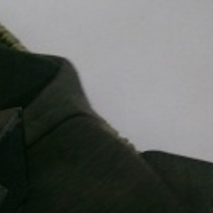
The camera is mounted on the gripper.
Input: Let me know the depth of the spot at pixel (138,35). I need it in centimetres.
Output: 37.8 centimetres.
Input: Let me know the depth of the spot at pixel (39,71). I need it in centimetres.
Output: 13.5 centimetres.
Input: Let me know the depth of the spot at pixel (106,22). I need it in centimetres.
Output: 38.1 centimetres.
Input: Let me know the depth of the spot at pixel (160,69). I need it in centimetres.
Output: 35.9 centimetres.
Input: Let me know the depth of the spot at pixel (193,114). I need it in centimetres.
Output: 33.7 centimetres.
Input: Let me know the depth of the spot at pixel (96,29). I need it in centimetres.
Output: 37.5 centimetres.
